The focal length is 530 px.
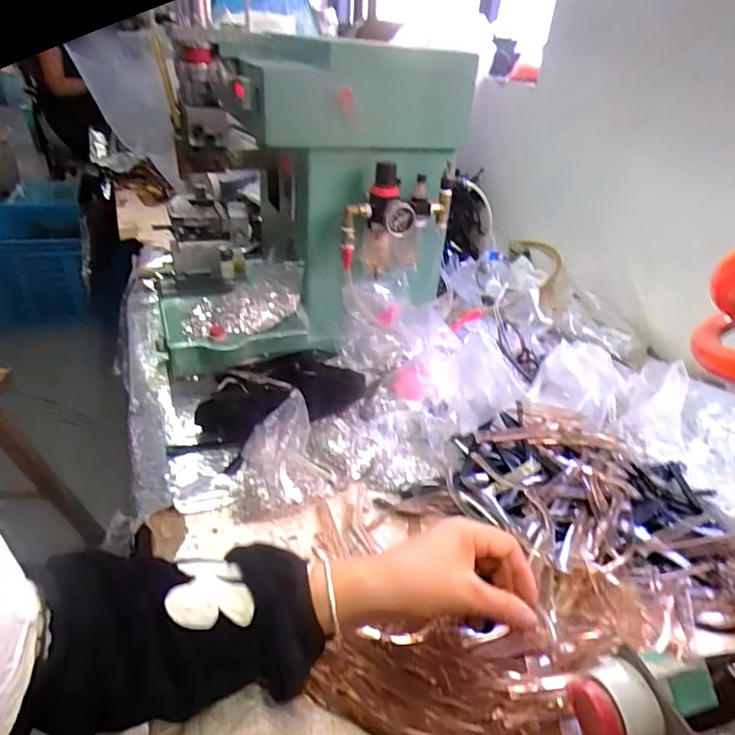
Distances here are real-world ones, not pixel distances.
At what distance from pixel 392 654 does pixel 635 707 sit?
0.952 ft

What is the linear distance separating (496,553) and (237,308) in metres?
0.486

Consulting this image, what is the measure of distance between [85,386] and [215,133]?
151.7cm

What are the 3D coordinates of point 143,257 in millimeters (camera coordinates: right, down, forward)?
(-413, -203, 971)

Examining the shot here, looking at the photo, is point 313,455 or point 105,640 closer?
point 105,640

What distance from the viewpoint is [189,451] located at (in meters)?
0.610

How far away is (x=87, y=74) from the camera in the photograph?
4.042ft

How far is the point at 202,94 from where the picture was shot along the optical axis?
2.079 feet

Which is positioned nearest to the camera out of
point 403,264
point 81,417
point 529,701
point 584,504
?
point 529,701

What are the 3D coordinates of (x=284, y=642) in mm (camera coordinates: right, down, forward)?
(-51, 170, 326)

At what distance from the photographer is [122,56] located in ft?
3.682

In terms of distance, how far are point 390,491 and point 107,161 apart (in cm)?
118.9

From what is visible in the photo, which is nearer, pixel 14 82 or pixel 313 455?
pixel 313 455

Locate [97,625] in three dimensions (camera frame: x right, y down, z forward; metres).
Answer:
(-0.162, 0.155, 0.316)

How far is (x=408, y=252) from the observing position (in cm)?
74.7

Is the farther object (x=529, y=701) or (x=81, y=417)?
(x=81, y=417)

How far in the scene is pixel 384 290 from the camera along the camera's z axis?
756mm

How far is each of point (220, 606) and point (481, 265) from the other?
0.870 meters

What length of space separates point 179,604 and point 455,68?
0.619 m

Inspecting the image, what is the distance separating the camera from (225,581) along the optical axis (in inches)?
13.86

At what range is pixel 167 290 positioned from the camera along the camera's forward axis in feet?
2.642

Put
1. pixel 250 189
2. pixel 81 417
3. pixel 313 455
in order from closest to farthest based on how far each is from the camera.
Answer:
pixel 313 455, pixel 250 189, pixel 81 417

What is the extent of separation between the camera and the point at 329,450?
616mm
